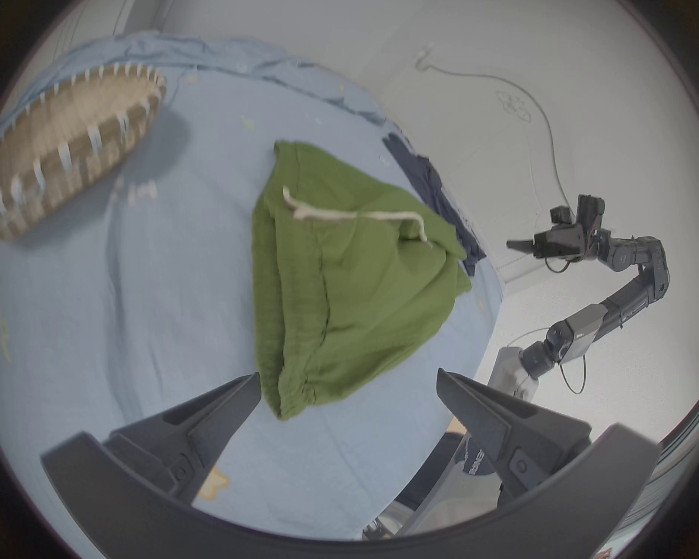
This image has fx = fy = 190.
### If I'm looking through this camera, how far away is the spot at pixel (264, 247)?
5.6 inches

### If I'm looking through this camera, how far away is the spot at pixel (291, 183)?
8.2 inches

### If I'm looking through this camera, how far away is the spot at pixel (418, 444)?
6.9 inches

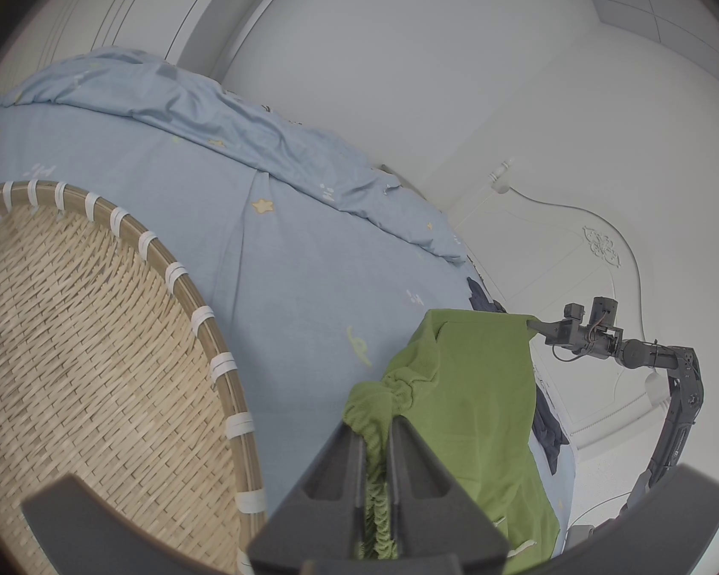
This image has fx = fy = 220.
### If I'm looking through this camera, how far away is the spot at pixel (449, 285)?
23.9 inches

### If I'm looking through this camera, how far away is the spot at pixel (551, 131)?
33.1 inches

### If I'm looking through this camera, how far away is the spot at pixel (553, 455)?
13.5 inches

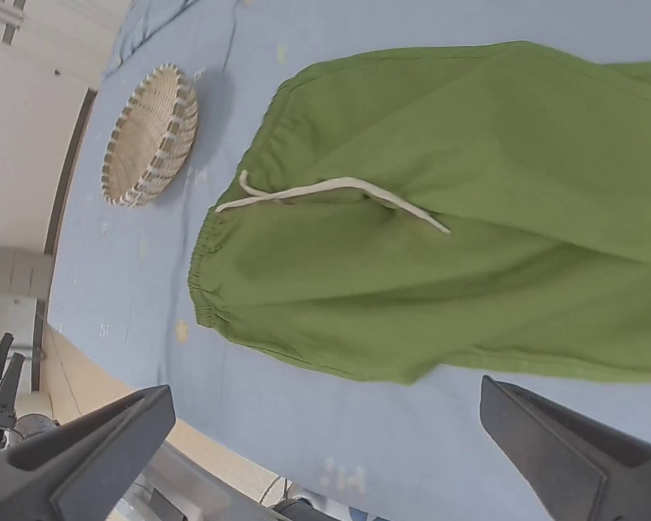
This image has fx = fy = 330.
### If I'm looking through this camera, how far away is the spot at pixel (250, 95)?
18.0 inches

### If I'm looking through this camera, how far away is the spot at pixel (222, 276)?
12.8 inches

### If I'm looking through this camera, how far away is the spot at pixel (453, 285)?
9.9 inches

